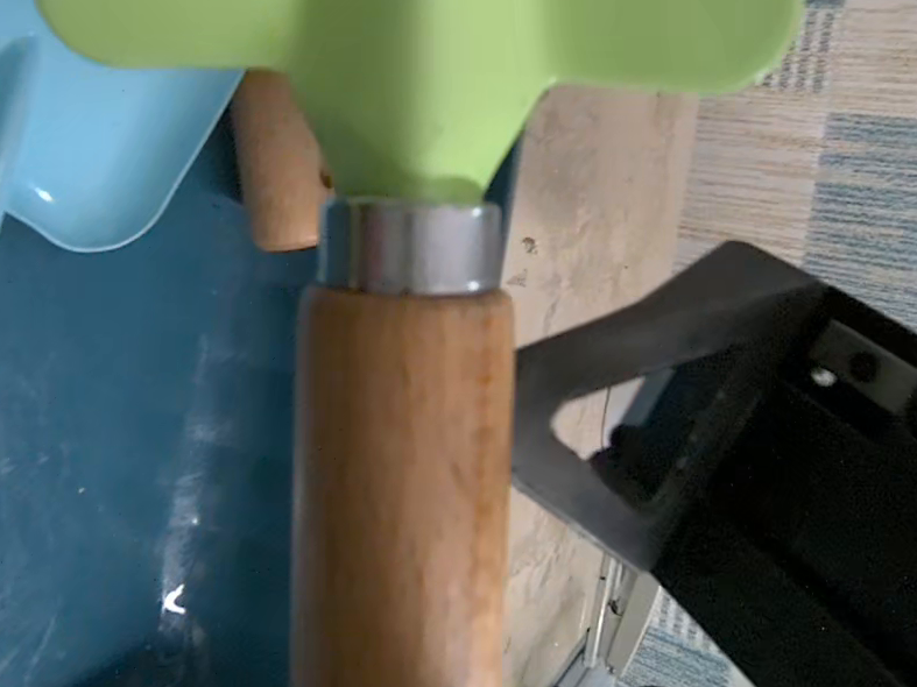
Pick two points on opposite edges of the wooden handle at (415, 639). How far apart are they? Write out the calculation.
Physical span ≈ 2.1 cm
Edges: (293, 635), (502, 642)
Span in the image = √((502 - 293)² + (642 - 635)²) = 209 px
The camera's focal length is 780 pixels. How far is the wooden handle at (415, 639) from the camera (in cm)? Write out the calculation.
Depth = focal length · physical span / span in the image = 780 · 2.1 / 209 = 7.8 cm
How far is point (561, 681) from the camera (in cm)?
59.0
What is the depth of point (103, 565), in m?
0.19
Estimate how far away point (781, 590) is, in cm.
14.8
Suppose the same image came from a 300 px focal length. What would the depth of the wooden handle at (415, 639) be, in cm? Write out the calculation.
Depth = focal length · physical span / span in the image = 300 · 2.1 / 209 = 3.0 cm
